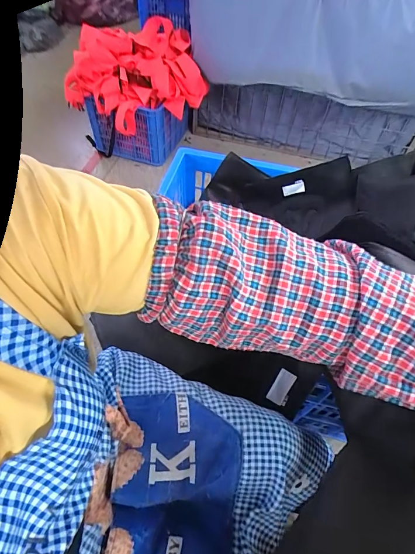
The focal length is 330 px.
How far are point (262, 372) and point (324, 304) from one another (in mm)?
417

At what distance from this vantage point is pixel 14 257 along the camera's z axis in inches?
7.16

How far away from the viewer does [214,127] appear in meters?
1.95

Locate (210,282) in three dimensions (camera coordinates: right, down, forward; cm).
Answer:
(0.2, 0.4, 22.9)

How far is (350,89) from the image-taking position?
1404 millimetres

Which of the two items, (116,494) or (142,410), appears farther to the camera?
(142,410)

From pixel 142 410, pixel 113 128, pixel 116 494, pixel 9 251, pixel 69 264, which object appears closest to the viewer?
pixel 9 251

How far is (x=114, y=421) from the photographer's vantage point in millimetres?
412

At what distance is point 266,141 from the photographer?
187.0 cm

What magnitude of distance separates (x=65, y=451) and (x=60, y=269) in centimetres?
13.7

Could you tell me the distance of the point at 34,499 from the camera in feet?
0.80

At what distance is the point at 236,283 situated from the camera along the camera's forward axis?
0.737ft

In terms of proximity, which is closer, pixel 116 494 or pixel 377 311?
pixel 377 311

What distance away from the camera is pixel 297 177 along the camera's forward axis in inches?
38.97

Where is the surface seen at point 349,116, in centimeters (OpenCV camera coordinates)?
(68.6, -77.7, 158.8)

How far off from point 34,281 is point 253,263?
0.14m

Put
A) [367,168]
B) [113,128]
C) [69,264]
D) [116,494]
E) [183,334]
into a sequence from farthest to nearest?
[113,128]
[367,168]
[116,494]
[183,334]
[69,264]

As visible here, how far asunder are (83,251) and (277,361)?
49.4 centimetres

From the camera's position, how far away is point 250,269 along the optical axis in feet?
0.78

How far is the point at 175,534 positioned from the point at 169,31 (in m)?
2.08

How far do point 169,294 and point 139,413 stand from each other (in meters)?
0.30

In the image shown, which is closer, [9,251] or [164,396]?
[9,251]

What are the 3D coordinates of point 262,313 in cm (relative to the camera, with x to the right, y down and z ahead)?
(3.9, 2.6, 23.5)
